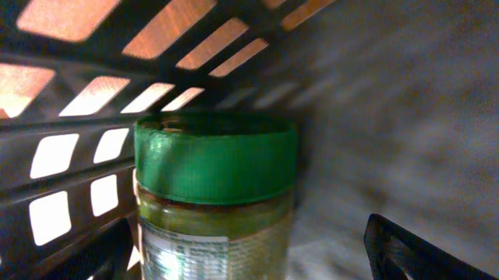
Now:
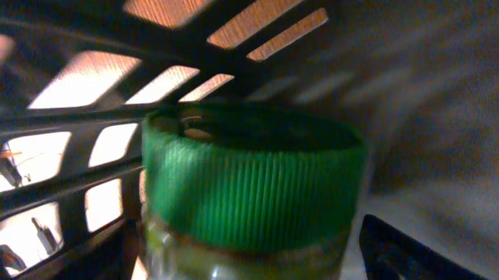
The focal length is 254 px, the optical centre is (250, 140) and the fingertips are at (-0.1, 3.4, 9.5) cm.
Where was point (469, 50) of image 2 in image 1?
[378, 60]
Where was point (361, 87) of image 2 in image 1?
[303, 93]
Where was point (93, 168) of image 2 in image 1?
[95, 164]
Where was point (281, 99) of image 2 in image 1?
[244, 105]
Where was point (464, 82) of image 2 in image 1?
[377, 84]
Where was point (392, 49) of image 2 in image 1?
[322, 63]
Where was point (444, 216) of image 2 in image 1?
[374, 189]
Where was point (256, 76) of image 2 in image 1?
[221, 89]
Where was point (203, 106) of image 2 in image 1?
[181, 114]
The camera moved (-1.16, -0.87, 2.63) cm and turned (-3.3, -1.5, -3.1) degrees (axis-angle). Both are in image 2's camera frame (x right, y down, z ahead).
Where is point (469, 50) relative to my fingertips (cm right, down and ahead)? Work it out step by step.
Same point in image 1: (378, 60)
Lens distortion: small
Corrected for the turn = (378, 60) rotated by (3.3, 1.5, 3.1) degrees = (394, 50)
Disparity in x = 394 - 469 = -75 px
Pixels from centre = 394 - 250 = 144 px
Depth = (focal length * move right - pixels from centre * move ahead) / disparity = (254 * (-1.16) - 144 * 2.63) / (-75) = (-294.64 - 378.72) / (-75) = -673.36 / (-75) = 9.0 cm
Right of the camera ~ 7.9 cm
Down from the camera ~ -3.3 cm
From the fingertips = (right, down, depth) - fingertips = (7.9, -3.3, 9.0) - (-0.1, 3.4, 9.5) = (8.0, -6.7, -0.5) cm
If I closed now, would that point be between the fingertips? no
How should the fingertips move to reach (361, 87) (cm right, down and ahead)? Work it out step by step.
Same point in image 1: (303, 93)
Lens distortion: small
Corrected for the turn = (303, 93) rotated by (3.3, 1.5, 3.1) degrees = (314, 81)
Disparity in x = 314 - 361 = -47 px
Pixels from centre = 314 - 250 = 64 px
Depth = (focal length * move right - pixels from centre * move ahead) / disparity = (254 * (-1.16) - 64 * 2.63) / (-47) = (-294.64 - 168.32) / (-47) = -462.96 / (-47) = 9.9 cm
Right of the camera = (x - centre x) * depth / focal length = (361 - 250) * 9.9 / 254 = 4.3 cm
Down from the camera = (y - centre y) * depth / focal length = (87 - 140) * 9.9 / 254 = -2.1 cm
From the fingertips = (right, down, depth) - fingertips = (4.3, -2.1, 9.9) - (-0.1, 3.4, 9.5) = (4.4, -5.5, 0.4) cm
If I closed now, would that point be between the fingertips? no
